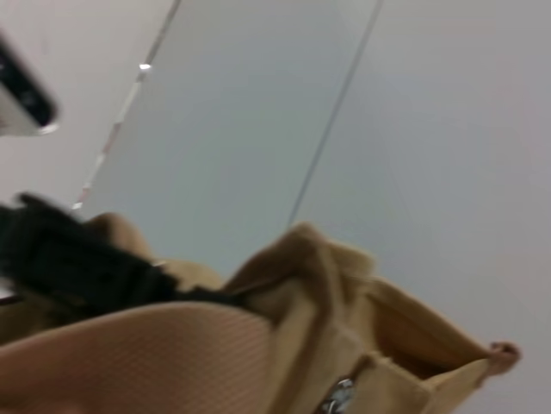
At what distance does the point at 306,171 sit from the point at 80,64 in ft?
1.331

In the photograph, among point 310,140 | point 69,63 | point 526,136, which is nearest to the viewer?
point 526,136

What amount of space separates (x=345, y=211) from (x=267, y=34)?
0.312 meters

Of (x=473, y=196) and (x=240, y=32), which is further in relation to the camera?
(x=240, y=32)

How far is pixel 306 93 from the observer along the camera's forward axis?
0.681m

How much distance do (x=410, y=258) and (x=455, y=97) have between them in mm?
188

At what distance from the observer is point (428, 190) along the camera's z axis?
0.557 m

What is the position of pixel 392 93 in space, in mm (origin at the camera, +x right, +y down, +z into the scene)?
(131, -135, 619)

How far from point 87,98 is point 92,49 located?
0.244 ft

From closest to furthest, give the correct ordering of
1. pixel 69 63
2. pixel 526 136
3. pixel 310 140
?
pixel 526 136 → pixel 310 140 → pixel 69 63

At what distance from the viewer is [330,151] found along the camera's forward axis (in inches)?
24.92

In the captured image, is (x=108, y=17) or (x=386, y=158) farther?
(x=108, y=17)

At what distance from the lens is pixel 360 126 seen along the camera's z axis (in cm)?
62.5

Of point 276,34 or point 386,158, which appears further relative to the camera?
point 276,34

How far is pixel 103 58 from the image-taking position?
32.28 inches

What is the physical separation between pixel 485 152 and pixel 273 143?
26.2 centimetres

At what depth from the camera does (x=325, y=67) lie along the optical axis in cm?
67.9

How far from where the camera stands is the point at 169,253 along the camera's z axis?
706 millimetres

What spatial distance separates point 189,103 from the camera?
787mm

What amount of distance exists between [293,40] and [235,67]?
9.6 cm

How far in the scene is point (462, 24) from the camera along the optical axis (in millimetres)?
606

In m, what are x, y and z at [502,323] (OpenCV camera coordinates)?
(0.201, 0.105, 0.478)

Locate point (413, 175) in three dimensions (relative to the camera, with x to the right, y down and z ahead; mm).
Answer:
(144, -36, 571)
